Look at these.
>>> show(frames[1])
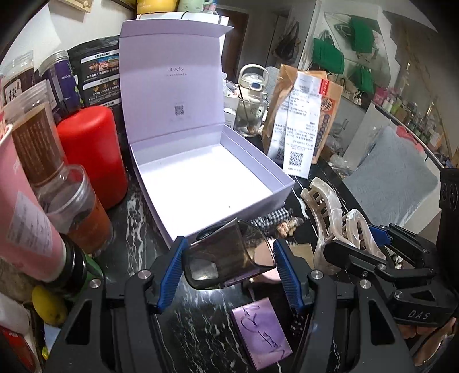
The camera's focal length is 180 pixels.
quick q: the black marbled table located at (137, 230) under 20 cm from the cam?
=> No
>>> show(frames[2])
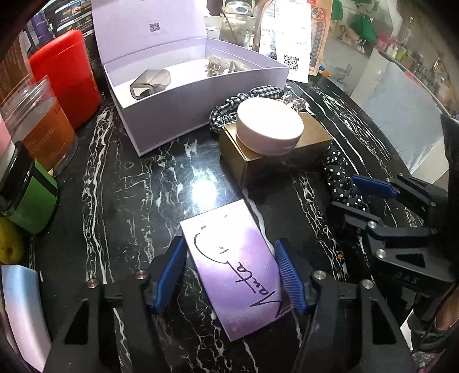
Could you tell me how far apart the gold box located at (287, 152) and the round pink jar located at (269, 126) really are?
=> Approximately 2.4 cm
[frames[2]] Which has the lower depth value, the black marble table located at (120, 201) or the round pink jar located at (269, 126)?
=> The round pink jar
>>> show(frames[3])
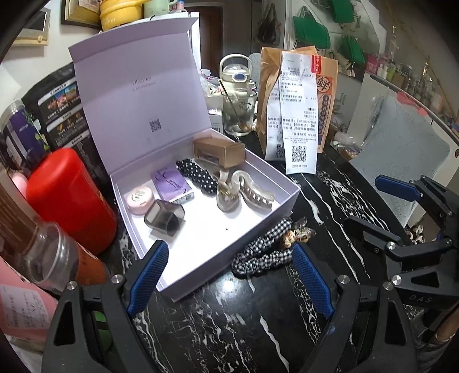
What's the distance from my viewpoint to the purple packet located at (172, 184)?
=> Approximately 29.1 cm
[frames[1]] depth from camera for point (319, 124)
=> Approximately 36.2 cm
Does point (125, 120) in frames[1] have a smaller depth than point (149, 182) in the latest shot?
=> Yes
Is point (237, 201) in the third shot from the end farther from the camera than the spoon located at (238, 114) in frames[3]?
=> No
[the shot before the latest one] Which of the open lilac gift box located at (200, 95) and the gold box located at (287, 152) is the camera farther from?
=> The open lilac gift box
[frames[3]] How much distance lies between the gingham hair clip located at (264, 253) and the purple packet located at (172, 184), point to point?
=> Approximately 18.6 cm
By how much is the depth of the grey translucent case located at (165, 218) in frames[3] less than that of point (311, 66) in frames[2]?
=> 7.7 cm
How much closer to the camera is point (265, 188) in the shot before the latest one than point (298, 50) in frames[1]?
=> 126.9 cm
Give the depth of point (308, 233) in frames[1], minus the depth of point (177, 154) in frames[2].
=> 12.4 cm
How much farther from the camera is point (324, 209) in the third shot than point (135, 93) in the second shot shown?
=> 9.1 cm
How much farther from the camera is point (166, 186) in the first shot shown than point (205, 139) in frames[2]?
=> 12.3 cm
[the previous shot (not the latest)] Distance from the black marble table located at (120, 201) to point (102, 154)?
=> Approximately 7.3 cm
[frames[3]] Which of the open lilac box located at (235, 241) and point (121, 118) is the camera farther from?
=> Point (121, 118)
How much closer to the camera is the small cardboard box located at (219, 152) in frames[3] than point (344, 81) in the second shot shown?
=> 117.7 cm
